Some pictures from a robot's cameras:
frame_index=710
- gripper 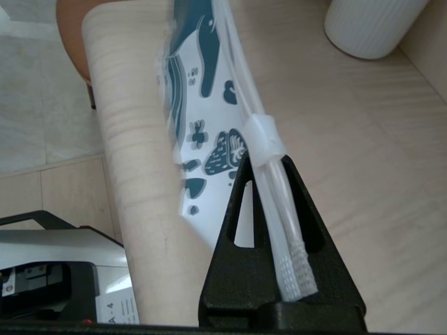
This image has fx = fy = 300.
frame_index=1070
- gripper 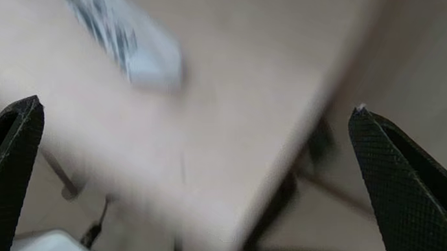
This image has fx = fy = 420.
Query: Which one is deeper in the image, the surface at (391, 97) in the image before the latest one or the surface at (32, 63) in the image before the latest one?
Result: the surface at (32, 63) in the image before the latest one
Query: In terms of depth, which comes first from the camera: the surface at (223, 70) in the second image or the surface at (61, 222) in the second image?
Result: the surface at (223, 70) in the second image
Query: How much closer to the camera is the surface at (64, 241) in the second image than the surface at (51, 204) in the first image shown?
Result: 17.3 cm
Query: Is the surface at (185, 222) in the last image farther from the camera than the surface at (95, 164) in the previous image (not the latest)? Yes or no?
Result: no
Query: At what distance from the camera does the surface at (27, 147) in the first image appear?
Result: 111.3 cm
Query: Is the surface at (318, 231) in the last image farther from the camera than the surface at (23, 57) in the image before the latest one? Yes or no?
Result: no
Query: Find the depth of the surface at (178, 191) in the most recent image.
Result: 35.0 cm
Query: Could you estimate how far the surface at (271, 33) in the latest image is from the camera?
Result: 44.9 cm
